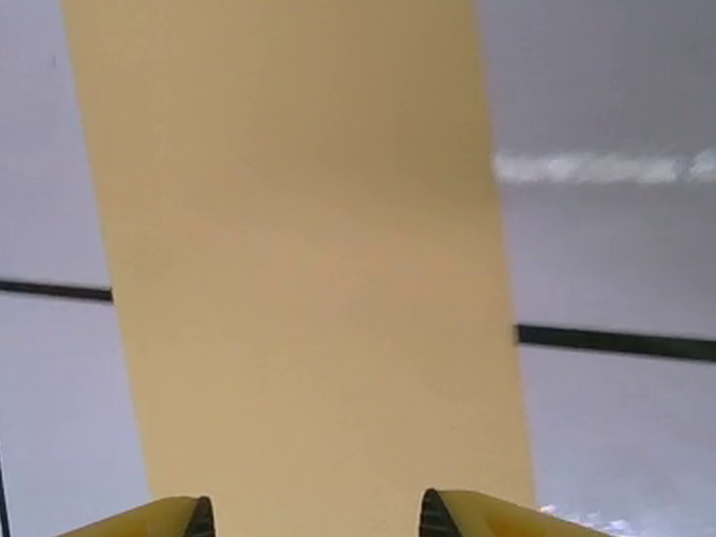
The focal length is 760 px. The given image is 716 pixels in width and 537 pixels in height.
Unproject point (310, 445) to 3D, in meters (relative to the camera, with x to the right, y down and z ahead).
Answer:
(-0.010, 0.038, 0.163)

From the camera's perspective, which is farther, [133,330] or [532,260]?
[133,330]

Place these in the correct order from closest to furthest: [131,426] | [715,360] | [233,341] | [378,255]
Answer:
[715,360]
[378,255]
[233,341]
[131,426]

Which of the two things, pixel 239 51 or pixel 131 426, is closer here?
pixel 239 51

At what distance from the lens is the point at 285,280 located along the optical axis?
15.9 centimetres

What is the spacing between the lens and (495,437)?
0.470 feet

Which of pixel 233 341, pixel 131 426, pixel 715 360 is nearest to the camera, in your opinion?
pixel 715 360

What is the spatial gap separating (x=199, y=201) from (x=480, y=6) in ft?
0.237

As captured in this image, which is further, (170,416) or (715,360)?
(170,416)

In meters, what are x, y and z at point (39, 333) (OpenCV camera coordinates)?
(-0.086, 0.018, 0.200)

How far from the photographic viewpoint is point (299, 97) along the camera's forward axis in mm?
149

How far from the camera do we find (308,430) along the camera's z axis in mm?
163

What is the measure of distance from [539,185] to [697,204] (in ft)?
0.079

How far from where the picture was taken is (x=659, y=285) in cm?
12.5

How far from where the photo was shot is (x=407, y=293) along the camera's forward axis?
0.146 meters

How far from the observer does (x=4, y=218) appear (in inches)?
7.77

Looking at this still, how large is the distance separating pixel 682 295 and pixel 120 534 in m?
0.092

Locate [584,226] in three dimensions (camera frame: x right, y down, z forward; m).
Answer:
(0.037, -0.007, 0.128)

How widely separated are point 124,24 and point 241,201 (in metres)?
0.049

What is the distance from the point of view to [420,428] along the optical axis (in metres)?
0.150

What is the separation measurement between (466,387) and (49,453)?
0.127 meters

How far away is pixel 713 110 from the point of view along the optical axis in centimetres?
11.6

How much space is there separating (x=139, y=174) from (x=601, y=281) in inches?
4.05
